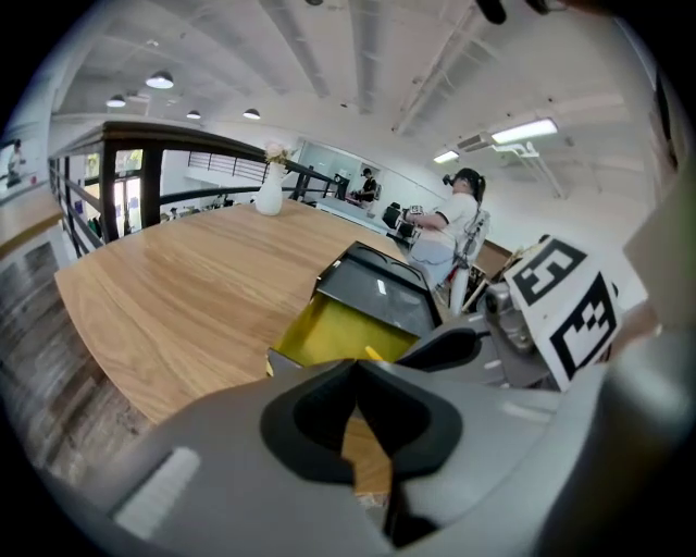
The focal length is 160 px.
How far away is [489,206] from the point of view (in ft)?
11.02

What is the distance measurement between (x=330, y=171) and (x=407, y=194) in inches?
107.10

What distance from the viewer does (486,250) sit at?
3.32 m

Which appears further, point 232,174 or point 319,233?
point 232,174

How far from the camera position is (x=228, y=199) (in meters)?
6.52

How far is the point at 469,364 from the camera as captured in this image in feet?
0.33

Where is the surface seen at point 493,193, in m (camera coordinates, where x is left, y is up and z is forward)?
(-3.830, 2.274, 3.291)

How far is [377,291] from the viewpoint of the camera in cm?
28.3

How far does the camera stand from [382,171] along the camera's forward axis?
4740mm

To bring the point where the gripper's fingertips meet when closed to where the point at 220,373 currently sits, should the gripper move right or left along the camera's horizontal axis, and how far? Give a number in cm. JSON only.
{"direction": "left", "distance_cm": 14.6}

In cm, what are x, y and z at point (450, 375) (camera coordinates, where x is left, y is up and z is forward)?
(-7.7, -7.6, 10.3)

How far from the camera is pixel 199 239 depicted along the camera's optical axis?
0.29 m

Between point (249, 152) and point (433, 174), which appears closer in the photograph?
point (249, 152)

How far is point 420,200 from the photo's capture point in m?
5.05

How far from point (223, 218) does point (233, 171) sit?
22.710ft

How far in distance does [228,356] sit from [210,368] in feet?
0.08

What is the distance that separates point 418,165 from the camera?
4447mm

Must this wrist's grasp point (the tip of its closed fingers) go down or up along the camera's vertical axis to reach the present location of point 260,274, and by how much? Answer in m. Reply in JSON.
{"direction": "up", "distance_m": 0.059}

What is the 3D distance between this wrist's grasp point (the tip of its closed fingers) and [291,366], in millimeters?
65

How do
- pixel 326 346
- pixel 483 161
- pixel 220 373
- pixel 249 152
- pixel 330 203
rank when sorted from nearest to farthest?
1. pixel 220 373
2. pixel 326 346
3. pixel 249 152
4. pixel 330 203
5. pixel 483 161

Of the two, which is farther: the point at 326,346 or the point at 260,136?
the point at 260,136

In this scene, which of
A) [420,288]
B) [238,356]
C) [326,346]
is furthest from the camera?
[420,288]

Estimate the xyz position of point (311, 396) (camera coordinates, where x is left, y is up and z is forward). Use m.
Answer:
(0.019, -0.058, 0.068)

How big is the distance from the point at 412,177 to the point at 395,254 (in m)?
5.26

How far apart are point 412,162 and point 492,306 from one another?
5980 mm

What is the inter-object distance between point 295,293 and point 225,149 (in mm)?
737

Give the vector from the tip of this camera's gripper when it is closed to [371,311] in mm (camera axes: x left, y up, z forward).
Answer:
(-21, 5, 116)
